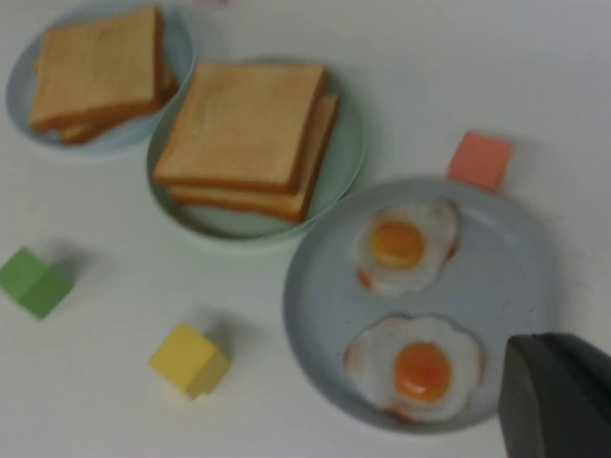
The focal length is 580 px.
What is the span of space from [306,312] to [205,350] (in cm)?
7.8

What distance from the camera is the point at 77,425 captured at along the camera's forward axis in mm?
406

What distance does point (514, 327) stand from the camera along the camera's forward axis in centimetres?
38.8

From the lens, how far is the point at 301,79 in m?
0.480

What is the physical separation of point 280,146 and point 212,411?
0.201 m

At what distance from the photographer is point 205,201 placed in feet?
1.551

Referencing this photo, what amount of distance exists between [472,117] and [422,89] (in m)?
0.055

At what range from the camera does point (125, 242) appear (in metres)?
0.484

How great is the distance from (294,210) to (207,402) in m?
0.155

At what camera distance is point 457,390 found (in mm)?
367

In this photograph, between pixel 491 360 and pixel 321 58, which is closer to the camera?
pixel 491 360

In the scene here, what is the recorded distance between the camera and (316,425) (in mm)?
379

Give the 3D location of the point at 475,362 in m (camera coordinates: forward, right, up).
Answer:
(0.375, 0.111, -0.088)

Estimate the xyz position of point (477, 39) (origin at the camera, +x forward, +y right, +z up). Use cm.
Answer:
(53.8, 15.9, 17.6)

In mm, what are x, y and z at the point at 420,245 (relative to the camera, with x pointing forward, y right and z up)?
(425, 85, -12)

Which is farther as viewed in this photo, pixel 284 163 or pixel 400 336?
pixel 284 163

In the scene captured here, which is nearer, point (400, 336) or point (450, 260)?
point (400, 336)

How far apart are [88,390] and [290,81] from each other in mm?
286

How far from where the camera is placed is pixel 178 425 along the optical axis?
39.4cm

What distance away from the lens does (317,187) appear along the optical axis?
476mm

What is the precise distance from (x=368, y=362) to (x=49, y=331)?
248 mm

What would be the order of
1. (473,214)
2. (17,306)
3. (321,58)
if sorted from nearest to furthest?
1. (473,214)
2. (17,306)
3. (321,58)

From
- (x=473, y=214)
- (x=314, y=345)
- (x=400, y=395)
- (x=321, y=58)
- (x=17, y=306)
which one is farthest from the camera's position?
(x=321, y=58)
